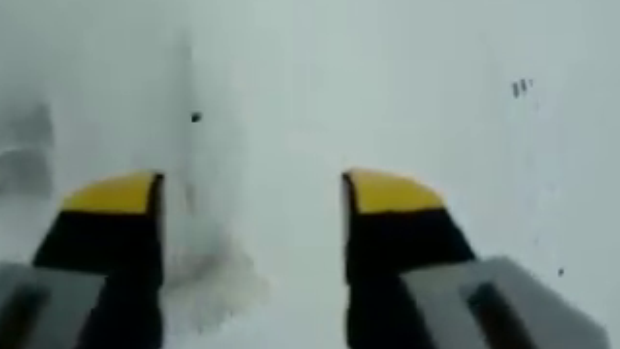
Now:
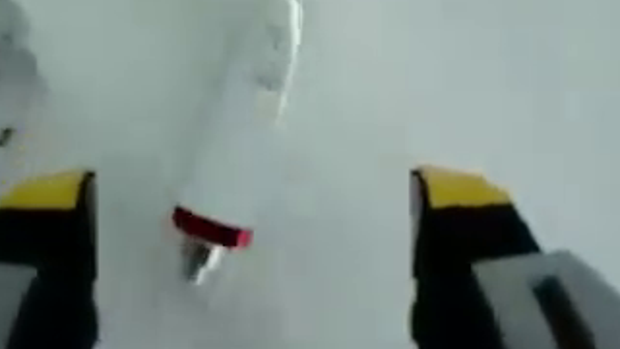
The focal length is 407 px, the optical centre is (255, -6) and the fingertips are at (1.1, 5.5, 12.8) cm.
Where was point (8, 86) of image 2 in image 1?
[16, 193]
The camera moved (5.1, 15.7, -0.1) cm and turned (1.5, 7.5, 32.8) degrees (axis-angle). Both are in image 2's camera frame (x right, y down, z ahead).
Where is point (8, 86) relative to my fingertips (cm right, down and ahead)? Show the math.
In image 1: (16, 193)
Lens distortion: too large to triangulate
Depth by eye ≈ 18.7 cm
Right of the camera ≈ -13.3 cm
Down from the camera ≈ 4.9 cm
From the fingertips = (right, down, depth) − fingertips = (-13.3, 4.9, 18.7) − (1.1, 5.5, 12.8) = (-14.4, -0.6, 5.9) cm
Would the fingertips close on that exact spot? no
